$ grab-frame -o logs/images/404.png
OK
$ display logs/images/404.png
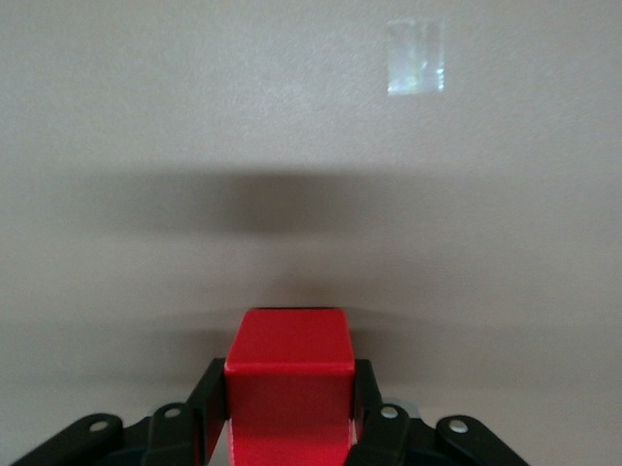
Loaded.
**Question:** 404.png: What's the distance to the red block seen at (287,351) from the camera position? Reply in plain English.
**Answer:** The estimated depth of the red block seen at (287,351) from the camera is 151 mm.

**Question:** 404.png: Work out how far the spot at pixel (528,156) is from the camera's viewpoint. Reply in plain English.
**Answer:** The spot at pixel (528,156) lies at roughly 173 mm from the camera.

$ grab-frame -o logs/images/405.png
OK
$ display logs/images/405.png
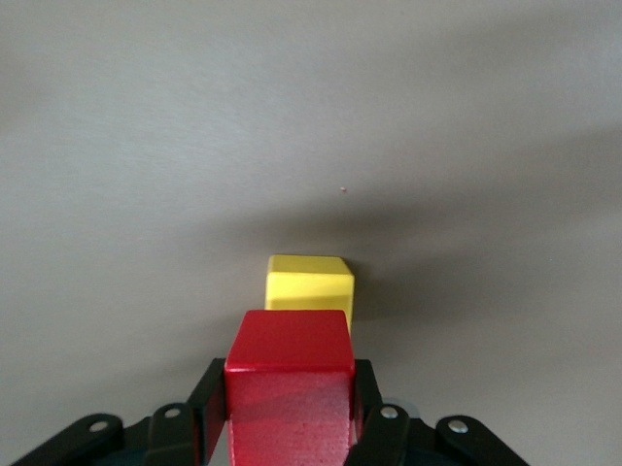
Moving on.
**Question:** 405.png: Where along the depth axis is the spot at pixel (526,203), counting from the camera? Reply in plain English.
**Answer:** The spot at pixel (526,203) appears at a camera distance of 270 mm.

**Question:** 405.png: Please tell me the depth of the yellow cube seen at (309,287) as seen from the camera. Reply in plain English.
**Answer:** The distance between the camera and the yellow cube seen at (309,287) comes out to 222 mm.

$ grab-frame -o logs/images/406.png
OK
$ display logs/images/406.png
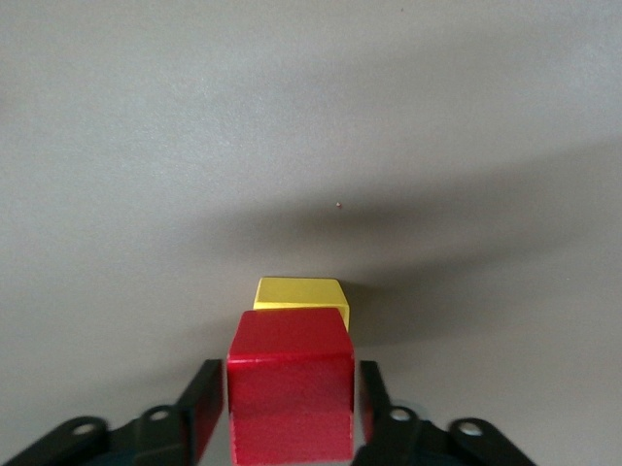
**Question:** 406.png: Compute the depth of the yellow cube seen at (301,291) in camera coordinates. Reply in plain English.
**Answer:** The yellow cube seen at (301,291) appears at a camera distance of 212 mm.

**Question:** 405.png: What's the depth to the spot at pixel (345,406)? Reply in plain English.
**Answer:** The spot at pixel (345,406) appears at a camera distance of 144 mm.

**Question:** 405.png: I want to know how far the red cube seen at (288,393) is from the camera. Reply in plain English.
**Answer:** The estimated depth of the red cube seen at (288,393) from the camera is 142 mm.

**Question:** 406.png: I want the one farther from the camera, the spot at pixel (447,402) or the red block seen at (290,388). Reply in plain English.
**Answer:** Of the two, the spot at pixel (447,402) and the red block seen at (290,388), the farther is the spot at pixel (447,402).

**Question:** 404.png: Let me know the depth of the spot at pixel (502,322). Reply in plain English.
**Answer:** The spot at pixel (502,322) sits 194 mm from the camera.

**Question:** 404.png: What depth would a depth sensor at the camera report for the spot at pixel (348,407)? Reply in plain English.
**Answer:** The spot at pixel (348,407) has a depth from the camera of 145 mm.

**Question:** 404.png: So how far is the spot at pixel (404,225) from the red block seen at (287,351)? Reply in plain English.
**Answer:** distance from the spot at pixel (404,225) to the red block seen at (287,351) is roughly 80 mm

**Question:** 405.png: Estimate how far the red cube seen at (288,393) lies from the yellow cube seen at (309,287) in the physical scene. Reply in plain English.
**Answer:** Between the yellow cube seen at (309,287) and the red cube seen at (288,393), the distance is 85 mm.

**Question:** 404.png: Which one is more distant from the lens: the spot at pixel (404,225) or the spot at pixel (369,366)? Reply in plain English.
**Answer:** Of the two, the spot at pixel (404,225) and the spot at pixel (369,366), the farther is the spot at pixel (404,225).

